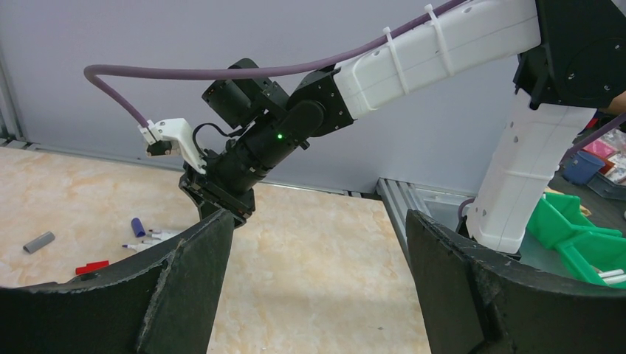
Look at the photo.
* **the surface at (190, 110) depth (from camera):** 60 cm
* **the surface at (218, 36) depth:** 53 cm
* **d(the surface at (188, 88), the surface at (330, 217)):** 35 cm
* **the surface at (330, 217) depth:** 60 cm
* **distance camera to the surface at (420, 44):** 28 cm
